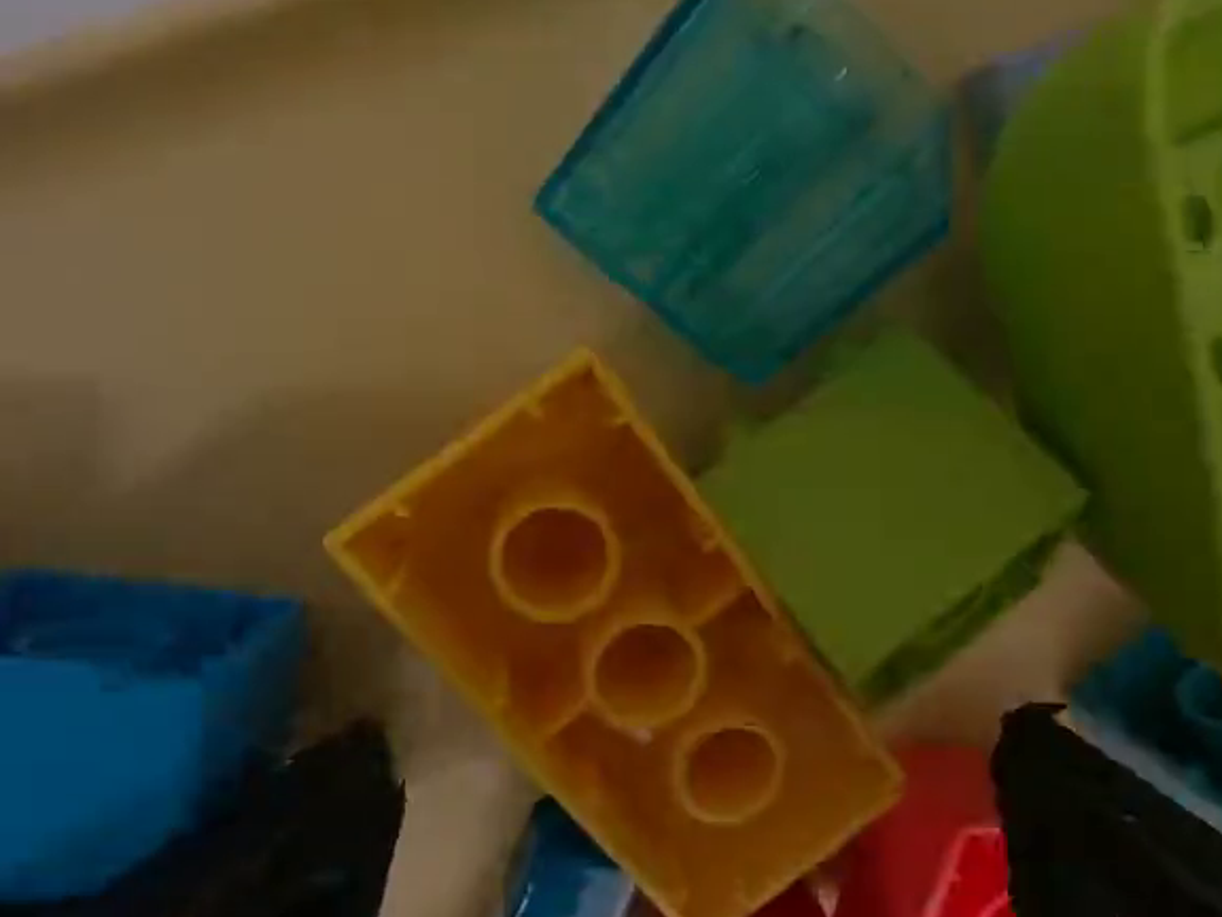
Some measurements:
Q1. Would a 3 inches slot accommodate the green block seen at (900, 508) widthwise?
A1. Yes.

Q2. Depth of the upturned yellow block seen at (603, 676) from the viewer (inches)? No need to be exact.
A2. 4 inches.

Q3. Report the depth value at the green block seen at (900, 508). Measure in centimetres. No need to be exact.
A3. 9 centimetres.

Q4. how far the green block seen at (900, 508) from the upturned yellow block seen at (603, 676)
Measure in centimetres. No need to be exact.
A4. 4 centimetres.

